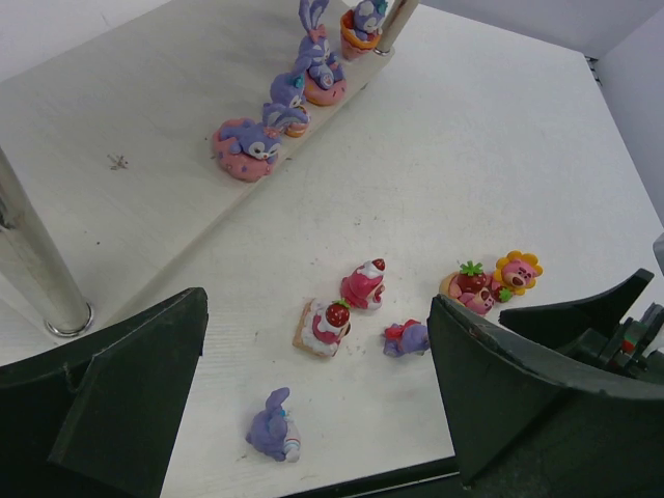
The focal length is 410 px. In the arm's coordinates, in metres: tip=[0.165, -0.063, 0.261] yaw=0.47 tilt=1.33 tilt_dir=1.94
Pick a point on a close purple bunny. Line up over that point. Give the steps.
Close purple bunny: pixel (259, 139)
Where the gripper would land: (219, 379)
Error right in the picture ≈ -0.005 m (as if seen from straight overhead; perspective puts the point's pixel right of the landing spot)
Error up in the picture ≈ 0.176 m
Picture right, in the arm's axes = (cos(yaw), sin(yaw)) = (cos(0.47), sin(0.47)) = (0.892, 0.453)
Picture up, in the arm's axes = (-sin(yaw), cos(yaw)) = (-0.453, 0.892)
Move = error right × picture right + error up × picture up = -0.005 × (0.892, 0.453) + 0.176 × (-0.453, 0.892) = (-0.084, 0.155) m
Target = tip + move = (0.165, -0.063) + (-0.084, 0.155) = (0.081, 0.092) m
Length of the move = √((-0.084)² + 0.155²) = 0.176 m
Lined up before the move (within 0.02 m)? 0.176 ≥ 0.02, so no
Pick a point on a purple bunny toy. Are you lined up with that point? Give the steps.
Purple bunny toy: pixel (273, 435)
Where the gripper would land: (219, 379)
Error right in the picture ≈ 0.038 m
Error up in the picture ≈ -0.045 m
Picture right, in the arm's axes = (cos(yaw), sin(yaw)) = (cos(0.47), sin(0.47)) = (0.892, 0.453)
Picture up, in the arm's axes = (-sin(yaw), cos(yaw)) = (-0.453, 0.892)
Move = error right × picture right + error up × picture up = 0.038 × (0.892, 0.453) + (-0.045) × (-0.453, 0.892) = (0.054, -0.023) m
Target = tip + move = (0.165, -0.063) + (0.054, -0.023) = (0.219, -0.086) m
Length of the move = √(0.054² + (-0.023)²) = 0.059 m
Lined up (within 0.02 m)? 0.059 ≥ 0.02, so no
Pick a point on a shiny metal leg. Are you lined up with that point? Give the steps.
Shiny metal leg: pixel (33, 267)
Where the gripper would land: (219, 379)
Error right in the picture ≈ -0.108 m
Error up in the picture ≈ 0.019 m
Picture right, in the arm's axes = (cos(yaw), sin(yaw)) = (cos(0.47), sin(0.47)) = (0.892, 0.453)
Picture up, in the arm's axes = (-sin(yaw), cos(yaw)) = (-0.453, 0.892)
Move = error right × picture right + error up × picture up = -0.108 × (0.892, 0.453) + 0.019 × (-0.453, 0.892) = (-0.105, -0.032) m
Target = tip + move = (0.165, -0.063) + (-0.105, -0.032) = (0.060, -0.095) m
Length of the move = √((-0.105)² + (-0.032)²) = 0.110 m
Lined up (within 0.02 m)? 0.110 ≥ 0.02, so no
